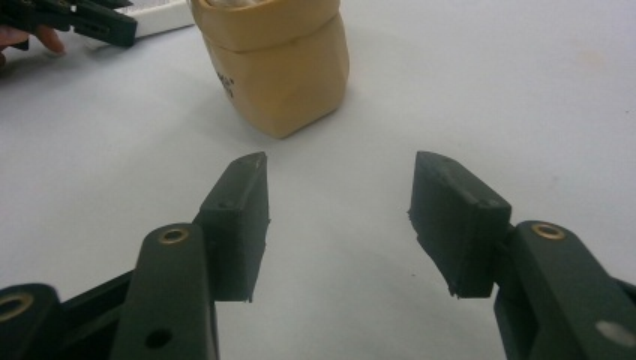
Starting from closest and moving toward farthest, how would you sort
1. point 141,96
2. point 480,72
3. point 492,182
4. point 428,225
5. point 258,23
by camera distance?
point 428,225
point 258,23
point 492,182
point 480,72
point 141,96

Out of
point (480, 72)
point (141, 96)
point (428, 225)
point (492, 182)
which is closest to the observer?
point (428, 225)

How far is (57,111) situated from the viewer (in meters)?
0.234

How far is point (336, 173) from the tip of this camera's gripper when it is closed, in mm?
58

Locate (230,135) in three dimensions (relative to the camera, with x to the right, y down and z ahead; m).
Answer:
(-0.053, -0.026, 0.196)

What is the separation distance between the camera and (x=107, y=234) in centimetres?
16.7

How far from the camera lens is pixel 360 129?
0.604 feet

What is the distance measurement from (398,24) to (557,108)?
0.121m

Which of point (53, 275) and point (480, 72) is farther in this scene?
point (480, 72)

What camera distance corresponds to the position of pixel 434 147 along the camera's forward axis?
0.170m

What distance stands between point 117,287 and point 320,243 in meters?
0.092

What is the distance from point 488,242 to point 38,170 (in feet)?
0.818

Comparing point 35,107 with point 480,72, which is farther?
point 35,107

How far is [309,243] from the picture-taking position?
0.490 ft

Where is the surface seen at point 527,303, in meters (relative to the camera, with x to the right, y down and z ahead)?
(0.041, 0.025, 0.064)

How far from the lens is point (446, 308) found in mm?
126

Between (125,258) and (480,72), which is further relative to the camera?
(480,72)

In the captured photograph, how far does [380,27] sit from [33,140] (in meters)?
0.253

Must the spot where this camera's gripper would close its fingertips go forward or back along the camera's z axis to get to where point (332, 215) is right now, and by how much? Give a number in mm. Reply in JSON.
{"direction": "forward", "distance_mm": 43}

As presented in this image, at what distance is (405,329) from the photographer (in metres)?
0.124

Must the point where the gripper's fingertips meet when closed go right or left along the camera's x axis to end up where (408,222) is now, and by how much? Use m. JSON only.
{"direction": "right", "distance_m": 0.033}

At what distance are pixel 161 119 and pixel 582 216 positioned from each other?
236mm

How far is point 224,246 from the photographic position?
76 mm

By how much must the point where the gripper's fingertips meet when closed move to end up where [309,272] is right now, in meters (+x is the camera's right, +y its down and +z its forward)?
(-0.012, 0.034, 0.029)

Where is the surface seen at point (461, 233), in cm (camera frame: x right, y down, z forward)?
(3.4, 1.3, 7.7)

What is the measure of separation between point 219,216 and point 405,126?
134 millimetres

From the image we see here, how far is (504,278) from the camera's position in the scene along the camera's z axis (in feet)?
0.234
